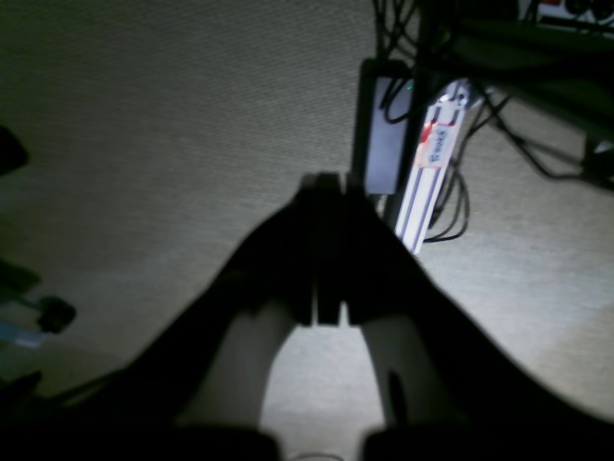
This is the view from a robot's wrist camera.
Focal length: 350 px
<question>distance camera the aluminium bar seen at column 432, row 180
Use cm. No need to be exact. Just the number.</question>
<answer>56</answer>
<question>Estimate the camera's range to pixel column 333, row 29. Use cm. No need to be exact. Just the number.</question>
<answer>53</answer>
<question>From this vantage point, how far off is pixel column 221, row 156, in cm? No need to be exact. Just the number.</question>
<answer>65</answer>
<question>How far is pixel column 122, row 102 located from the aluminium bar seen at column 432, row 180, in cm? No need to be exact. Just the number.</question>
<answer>54</answer>
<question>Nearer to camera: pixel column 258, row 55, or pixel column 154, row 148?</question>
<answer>pixel column 258, row 55</answer>
